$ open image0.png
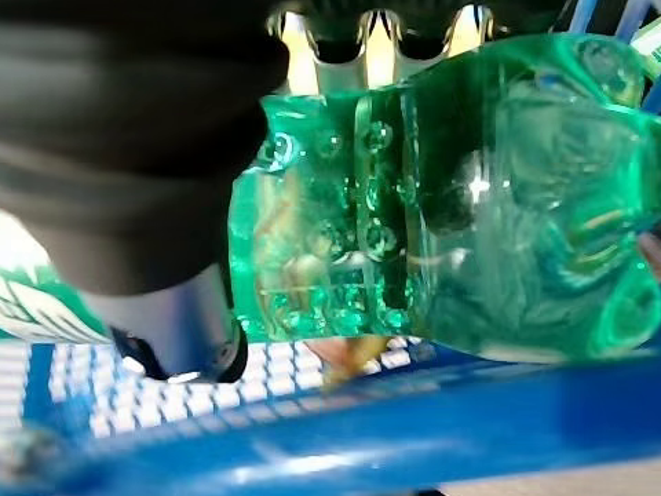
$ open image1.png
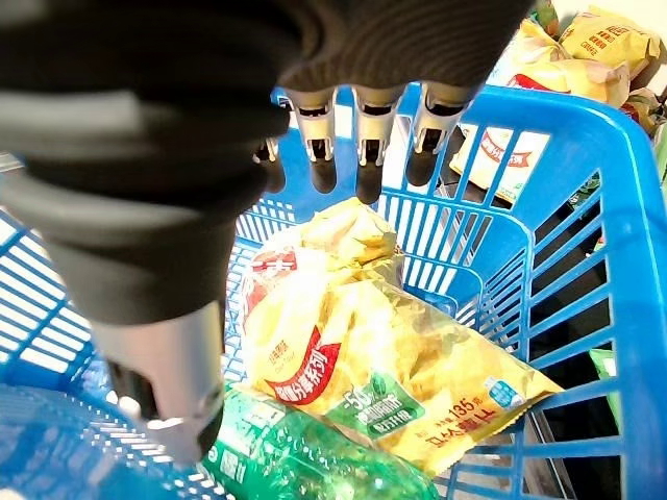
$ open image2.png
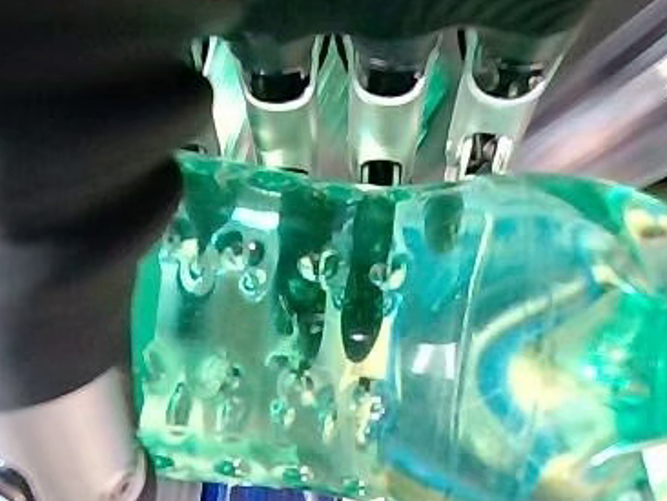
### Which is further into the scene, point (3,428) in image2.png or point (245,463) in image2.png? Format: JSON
{"value": "point (245,463) in image2.png"}

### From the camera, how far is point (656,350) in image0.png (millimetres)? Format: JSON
{"value_mm": 112}

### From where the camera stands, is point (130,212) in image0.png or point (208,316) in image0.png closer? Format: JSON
{"value": "point (130,212) in image0.png"}

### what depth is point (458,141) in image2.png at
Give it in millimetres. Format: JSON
{"value_mm": 157}

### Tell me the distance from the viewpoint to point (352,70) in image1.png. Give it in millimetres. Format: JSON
{"value_mm": 72}

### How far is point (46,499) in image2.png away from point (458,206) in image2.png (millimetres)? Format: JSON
{"value_mm": 85}

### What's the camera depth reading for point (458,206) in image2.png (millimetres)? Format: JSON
{"value_mm": 106}

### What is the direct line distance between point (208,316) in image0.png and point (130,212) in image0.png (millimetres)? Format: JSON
{"value_mm": 34}

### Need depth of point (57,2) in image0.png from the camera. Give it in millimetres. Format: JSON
{"value_mm": 42}

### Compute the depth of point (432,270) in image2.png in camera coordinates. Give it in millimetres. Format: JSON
{"value_mm": 103}

